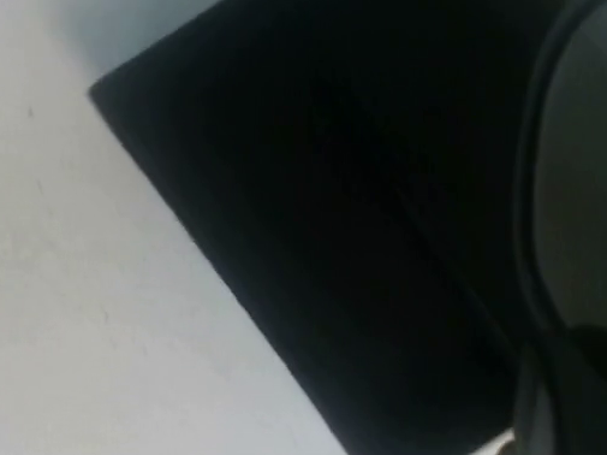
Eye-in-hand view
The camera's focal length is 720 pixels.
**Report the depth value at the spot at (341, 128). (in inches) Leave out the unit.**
9.3

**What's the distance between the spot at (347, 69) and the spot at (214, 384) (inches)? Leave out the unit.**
4.8

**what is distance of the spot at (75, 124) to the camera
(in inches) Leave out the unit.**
10.1

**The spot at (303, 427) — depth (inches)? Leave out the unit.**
10.5

